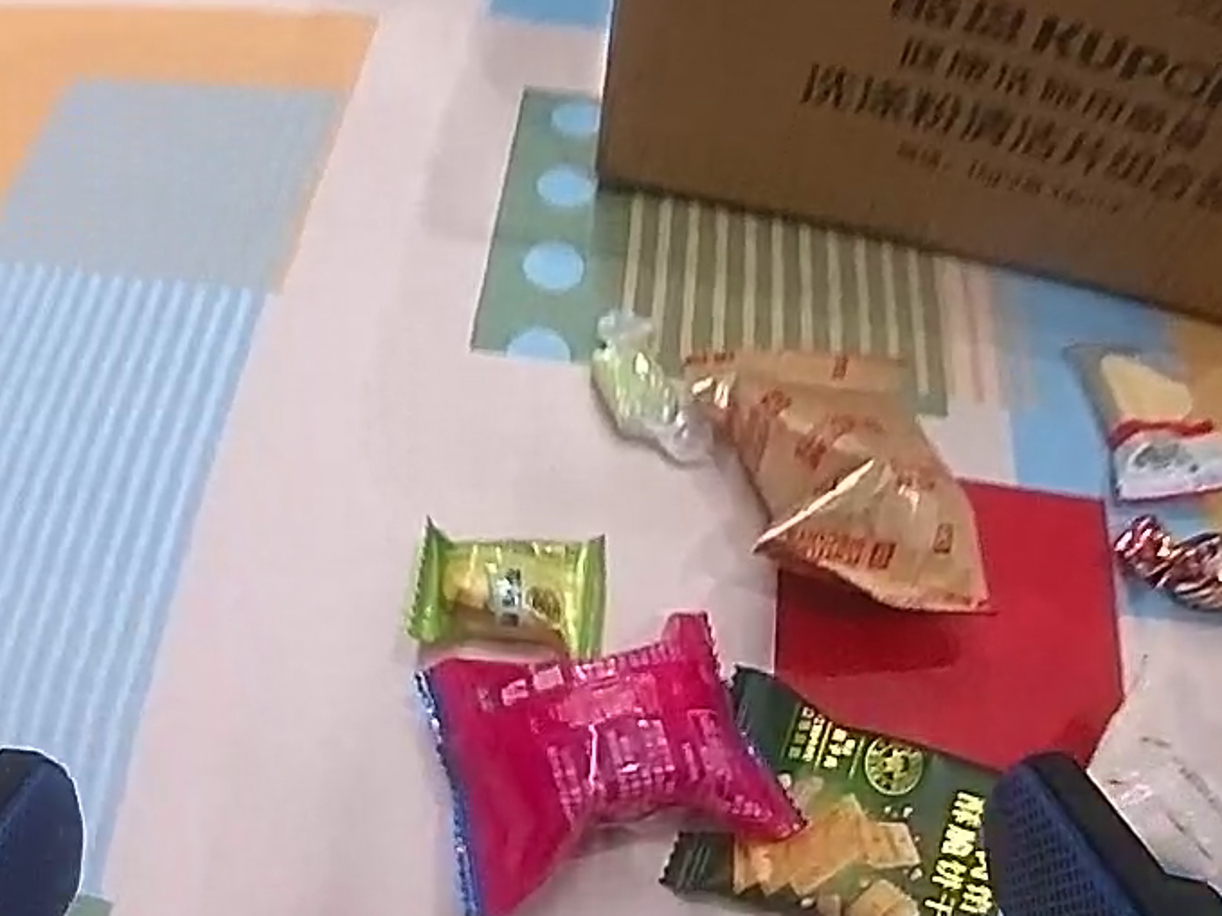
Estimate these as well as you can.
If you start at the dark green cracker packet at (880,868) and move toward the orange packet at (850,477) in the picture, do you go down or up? Up.
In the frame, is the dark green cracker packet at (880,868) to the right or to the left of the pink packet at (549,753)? Right.
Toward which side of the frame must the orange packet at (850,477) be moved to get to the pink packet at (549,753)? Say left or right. Left.
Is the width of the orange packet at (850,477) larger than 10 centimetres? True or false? False.
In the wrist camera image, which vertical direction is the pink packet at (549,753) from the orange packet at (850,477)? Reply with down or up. Down.
